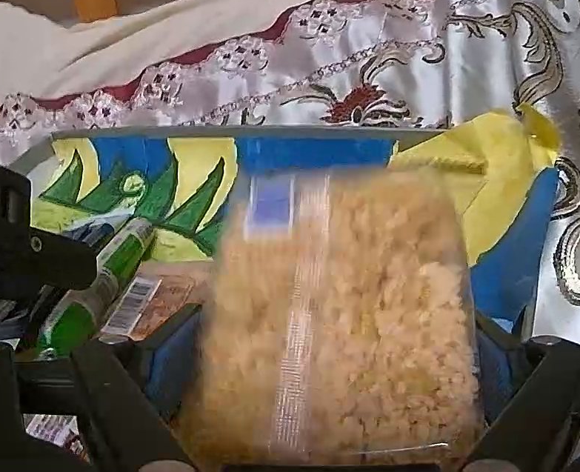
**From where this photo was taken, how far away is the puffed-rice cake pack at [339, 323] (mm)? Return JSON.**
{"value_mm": 118}

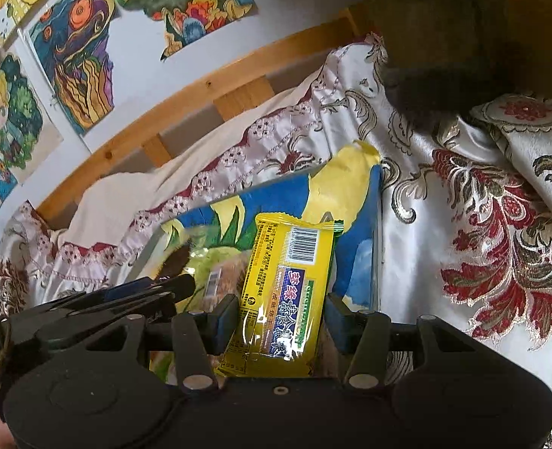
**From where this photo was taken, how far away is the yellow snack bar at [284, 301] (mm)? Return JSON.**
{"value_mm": 140}

